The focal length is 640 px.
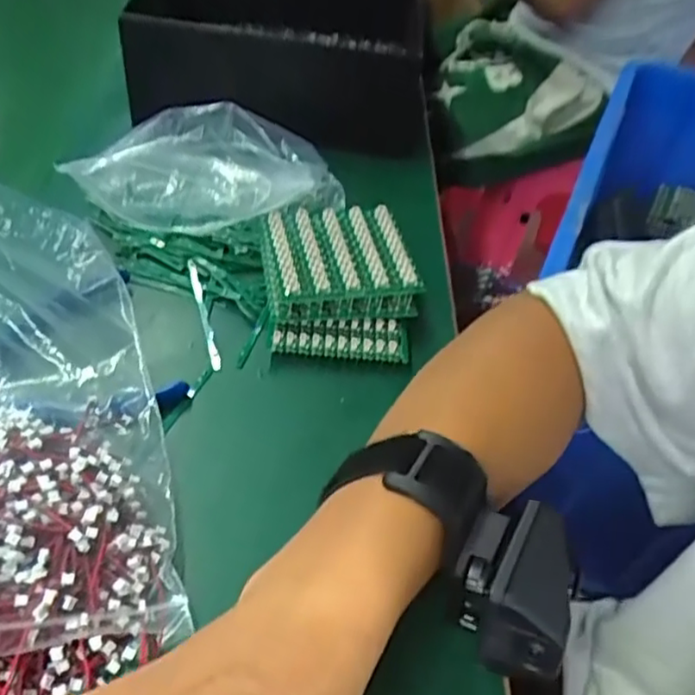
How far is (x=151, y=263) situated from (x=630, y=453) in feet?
1.015

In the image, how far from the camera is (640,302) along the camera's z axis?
0.942 ft

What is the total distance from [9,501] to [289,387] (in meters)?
0.165

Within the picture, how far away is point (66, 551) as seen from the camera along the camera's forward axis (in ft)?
0.835

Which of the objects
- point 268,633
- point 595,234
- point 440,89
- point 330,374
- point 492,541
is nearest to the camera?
point 268,633

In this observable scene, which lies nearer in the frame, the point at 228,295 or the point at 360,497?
the point at 360,497

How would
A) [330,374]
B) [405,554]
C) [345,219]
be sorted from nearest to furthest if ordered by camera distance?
[405,554] → [330,374] → [345,219]

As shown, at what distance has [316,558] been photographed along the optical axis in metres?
0.210

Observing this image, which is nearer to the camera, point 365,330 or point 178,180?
point 365,330

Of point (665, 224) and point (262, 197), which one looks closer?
point (262, 197)

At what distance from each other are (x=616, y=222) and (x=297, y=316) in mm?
700

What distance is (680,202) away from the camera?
37.00 inches

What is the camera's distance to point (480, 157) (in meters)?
1.173

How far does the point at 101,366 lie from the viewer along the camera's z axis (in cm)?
34.9

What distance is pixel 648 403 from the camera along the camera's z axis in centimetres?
29.8

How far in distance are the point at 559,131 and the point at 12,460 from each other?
1.161 metres

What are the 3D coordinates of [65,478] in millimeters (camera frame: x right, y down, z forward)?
(-119, 56, 273)

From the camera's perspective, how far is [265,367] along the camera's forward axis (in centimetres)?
37.4

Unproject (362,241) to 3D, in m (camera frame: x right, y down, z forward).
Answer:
(0.010, -0.067, 0.410)

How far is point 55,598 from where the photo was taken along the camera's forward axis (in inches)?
9.51

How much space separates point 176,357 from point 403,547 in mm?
209

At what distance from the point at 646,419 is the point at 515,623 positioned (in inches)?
5.45

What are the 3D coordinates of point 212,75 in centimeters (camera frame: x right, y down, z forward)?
(-13.9, -28.0, 66.3)
